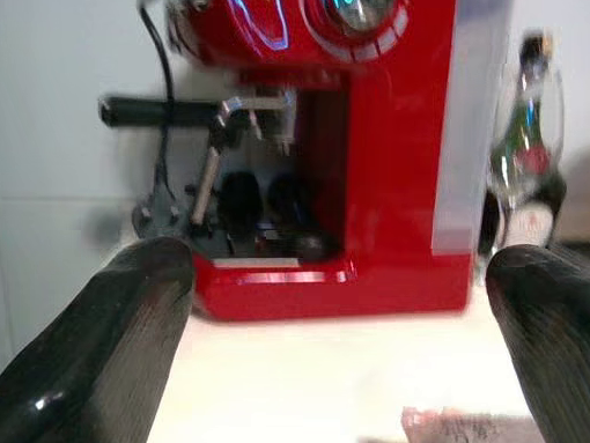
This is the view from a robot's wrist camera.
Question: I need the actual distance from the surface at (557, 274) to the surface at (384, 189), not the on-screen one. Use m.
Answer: Best guess: 0.271 meters.

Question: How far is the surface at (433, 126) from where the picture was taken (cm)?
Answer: That's 33.7 centimeters.

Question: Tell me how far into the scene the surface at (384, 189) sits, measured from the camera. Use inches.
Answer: Its depth is about 13.7 inches.

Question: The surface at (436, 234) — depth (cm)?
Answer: Its depth is about 36.2 centimeters.

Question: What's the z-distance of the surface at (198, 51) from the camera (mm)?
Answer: It's about 338 millimeters away.

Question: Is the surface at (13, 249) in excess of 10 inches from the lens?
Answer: Yes.

